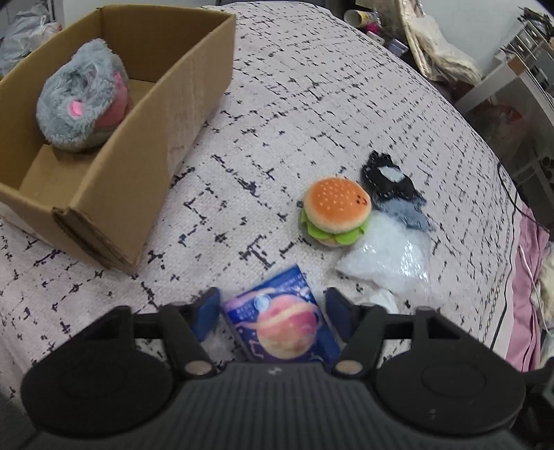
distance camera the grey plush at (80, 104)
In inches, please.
approx. 5.3 in
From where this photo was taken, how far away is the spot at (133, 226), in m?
approx. 0.124 m
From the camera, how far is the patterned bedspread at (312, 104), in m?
approx. 0.267 m
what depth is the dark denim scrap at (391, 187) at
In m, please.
approx. 0.213 m
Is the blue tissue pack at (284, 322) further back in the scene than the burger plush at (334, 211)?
no
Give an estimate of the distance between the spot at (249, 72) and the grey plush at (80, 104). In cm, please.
approx. 19.5 cm
